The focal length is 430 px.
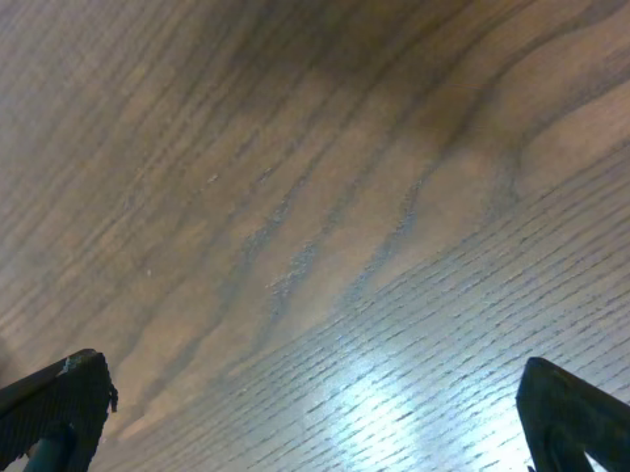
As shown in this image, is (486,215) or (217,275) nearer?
(486,215)

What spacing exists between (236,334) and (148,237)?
2.32 inches

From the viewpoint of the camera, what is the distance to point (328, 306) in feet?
0.58

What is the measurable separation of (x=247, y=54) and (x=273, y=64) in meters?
0.01

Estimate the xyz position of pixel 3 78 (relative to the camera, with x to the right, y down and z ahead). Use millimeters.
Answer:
(-144, -73, 193)

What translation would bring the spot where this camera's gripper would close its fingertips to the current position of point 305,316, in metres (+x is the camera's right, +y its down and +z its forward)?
(-0.003, 0.000, 0.086)

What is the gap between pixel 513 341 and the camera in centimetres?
16.2

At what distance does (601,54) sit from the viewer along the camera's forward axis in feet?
0.45

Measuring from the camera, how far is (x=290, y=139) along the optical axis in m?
0.17

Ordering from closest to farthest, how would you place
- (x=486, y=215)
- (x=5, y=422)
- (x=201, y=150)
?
(x=5, y=422) < (x=486, y=215) < (x=201, y=150)

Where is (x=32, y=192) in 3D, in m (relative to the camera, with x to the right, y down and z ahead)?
(-0.136, -0.021, 0.201)

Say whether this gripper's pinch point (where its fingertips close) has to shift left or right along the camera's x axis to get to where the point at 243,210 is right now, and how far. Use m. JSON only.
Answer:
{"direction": "left", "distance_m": 0.028}

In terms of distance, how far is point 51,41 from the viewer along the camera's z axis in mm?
184

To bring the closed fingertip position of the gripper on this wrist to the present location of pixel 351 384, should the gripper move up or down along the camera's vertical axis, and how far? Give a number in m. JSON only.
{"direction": "down", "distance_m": 0.029}

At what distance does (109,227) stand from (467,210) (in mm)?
156

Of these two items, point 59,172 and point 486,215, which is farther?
point 59,172

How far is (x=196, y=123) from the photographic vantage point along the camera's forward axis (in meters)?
0.17

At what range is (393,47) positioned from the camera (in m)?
0.15

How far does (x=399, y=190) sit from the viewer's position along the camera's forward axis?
16.2cm

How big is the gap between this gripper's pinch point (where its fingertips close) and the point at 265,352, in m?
0.10

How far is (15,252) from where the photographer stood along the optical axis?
0.691 ft

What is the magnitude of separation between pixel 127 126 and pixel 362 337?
0.443 ft

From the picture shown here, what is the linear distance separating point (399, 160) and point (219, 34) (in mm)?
86

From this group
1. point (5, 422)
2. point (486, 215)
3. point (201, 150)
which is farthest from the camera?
point (201, 150)

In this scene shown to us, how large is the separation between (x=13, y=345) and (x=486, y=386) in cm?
23.4

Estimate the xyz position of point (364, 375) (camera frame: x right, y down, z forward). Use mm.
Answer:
(21, 59, 179)

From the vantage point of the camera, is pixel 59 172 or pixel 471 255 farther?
pixel 59 172
